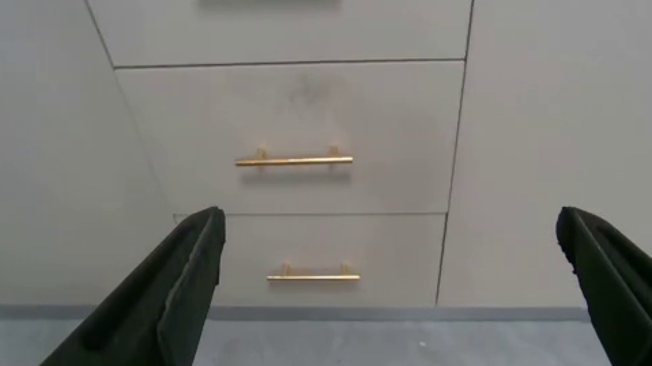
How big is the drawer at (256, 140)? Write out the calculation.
True size ≈ 41.6 cm
Endpoints: (145, 143), (455, 136)
Size in the image = √((455 - 145)² + (143 - 136)²) = 310 px
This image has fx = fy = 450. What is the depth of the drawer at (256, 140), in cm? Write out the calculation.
Distance = focal length · true size / size in the image = 450 · 41.6 / 310 = 60.4 cm
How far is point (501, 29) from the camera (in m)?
0.492
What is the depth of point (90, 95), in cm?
55.2
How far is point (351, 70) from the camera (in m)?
0.525
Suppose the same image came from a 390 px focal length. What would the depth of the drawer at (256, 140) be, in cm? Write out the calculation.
Distance = focal length · true size / size in the image = 390 · 41.6 / 310 = 52.3 cm
